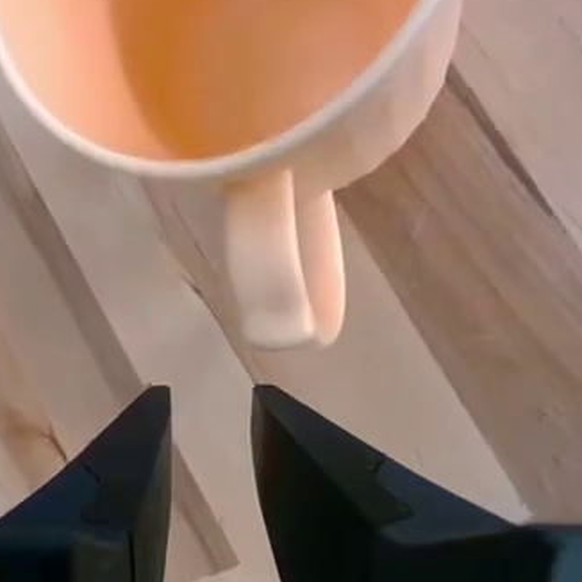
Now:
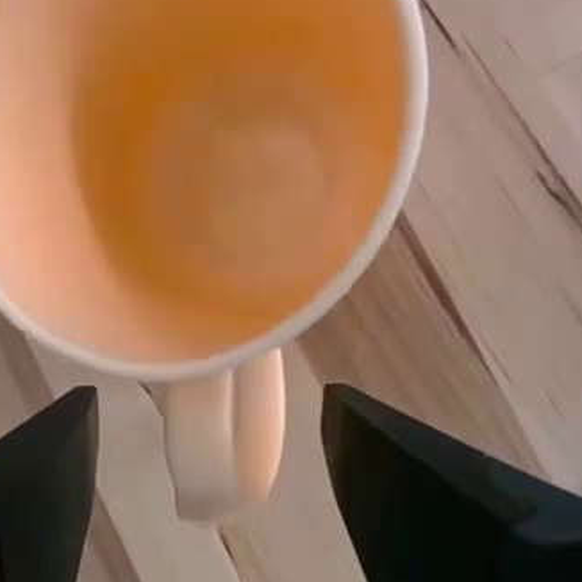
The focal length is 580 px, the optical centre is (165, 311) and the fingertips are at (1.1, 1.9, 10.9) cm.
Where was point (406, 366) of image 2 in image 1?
[471, 238]
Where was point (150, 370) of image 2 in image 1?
[203, 164]
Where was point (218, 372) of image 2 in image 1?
[275, 163]
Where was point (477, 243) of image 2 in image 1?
[543, 95]
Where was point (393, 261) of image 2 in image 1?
[452, 128]
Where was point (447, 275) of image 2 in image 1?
[514, 140]
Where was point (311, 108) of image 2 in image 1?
out of view
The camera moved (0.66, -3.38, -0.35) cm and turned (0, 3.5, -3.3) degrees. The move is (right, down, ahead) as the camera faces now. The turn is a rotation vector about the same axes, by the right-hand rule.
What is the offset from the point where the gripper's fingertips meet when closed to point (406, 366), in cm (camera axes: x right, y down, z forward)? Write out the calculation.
Match in image 1: (471, 238)
Lens distortion: small
With the camera's turn undone = (471, 238) rotated by (0, -3.5, 3.3) degrees = (431, 256)
Disparity in y = 256 − 366 = -110 px
Pixels from centre = 256 − 311 = -55 px
Depth = (focal length × move down − pixels from centre × move ahead) ÷ disparity = (580 × (-3.38) − (-55) × (-0.35)) ÷ (-110) = (-1960.4 − 19.25) ÷ (-110) = -1979.65 ÷ (-110) = 18.0 cm
Right of the camera = (x − centre x) × depth ÷ focal length = (406 − 165) × 18.0 ÷ 580 = 7.5 cm
Down from the camera = (y − centre y) × depth ÷ focal length = (366 − 311) × 18.0 ÷ 580 = 1.7 cm
From the fingertips = (right, down, depth) − fingertips = (7.5, 1.7, 18.0) − (1.1, 1.9, 10.9) = (6.4, -0.2, 7.1) cm
Between the fingers? no
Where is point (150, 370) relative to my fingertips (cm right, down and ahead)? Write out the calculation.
Match in image 1: (203, 164)
Lens distortion: small
With the camera's turn undone = (203, 164) rotated by (0, -3.5, 3.3) degrees = (176, 166)
Disparity in y = 166 − 370 = -204 px
Pixels from centre = 166 − 311 = -145 px
Depth = (focal length × move down − pixels from centre × move ahead) ÷ disparity = (580 × (-3.38) − (-145) × (-0.35)) ÷ (-204) = (-1960.4 − 50.75) ÷ (-204) = -2011.15 ÷ (-204) = 9.9 cm
Right of the camera = (x − centre x) × depth ÷ focal length = (150 − 165) × 9.9 ÷ 580 = -0.3 cm
Down from the camera = (y − centre y) × depth ÷ focal length = (370 − 311) × 9.9 ÷ 580 = 1.0 cm
From the fingertips = (right, down, depth) − fingertips = (-0.3, 1.0, 9.9) − (1.1, 1.9, 10.9) = (-1.4, -0.9, -1.0) cm
Between the fingers? maybe
